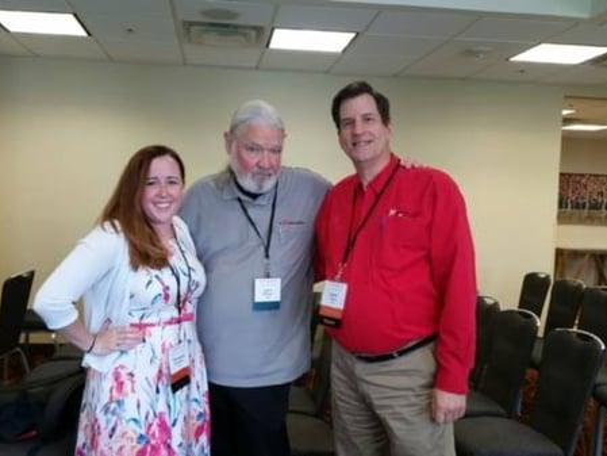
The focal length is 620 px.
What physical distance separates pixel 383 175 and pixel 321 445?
1081mm

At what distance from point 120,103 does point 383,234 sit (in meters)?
4.35

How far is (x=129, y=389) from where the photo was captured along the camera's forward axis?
1.74 m

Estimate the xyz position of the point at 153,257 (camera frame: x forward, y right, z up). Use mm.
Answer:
(1750, -428, -85)

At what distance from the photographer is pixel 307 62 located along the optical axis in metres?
5.39

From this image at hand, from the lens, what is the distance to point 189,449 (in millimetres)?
1836

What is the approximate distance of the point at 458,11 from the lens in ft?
12.6

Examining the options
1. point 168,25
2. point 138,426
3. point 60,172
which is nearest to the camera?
point 138,426

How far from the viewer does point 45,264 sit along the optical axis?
546 centimetres

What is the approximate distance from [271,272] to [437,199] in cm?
55

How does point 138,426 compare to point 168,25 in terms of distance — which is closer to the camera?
point 138,426

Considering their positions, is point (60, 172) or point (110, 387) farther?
point (60, 172)

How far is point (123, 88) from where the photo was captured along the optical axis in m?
5.55

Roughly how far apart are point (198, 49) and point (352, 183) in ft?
11.2

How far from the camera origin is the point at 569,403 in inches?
99.0

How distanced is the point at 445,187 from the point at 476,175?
4586mm

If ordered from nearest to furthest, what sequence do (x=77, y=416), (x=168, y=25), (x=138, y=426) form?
(x=138, y=426), (x=77, y=416), (x=168, y=25)

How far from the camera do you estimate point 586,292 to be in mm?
4321

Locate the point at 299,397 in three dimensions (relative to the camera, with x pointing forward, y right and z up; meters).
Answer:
(2.83, -0.02, -0.77)

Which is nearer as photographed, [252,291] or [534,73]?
[252,291]

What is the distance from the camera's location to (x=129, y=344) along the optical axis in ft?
5.70

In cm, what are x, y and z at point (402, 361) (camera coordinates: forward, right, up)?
(178, 28, -38)

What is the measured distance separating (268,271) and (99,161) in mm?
4060
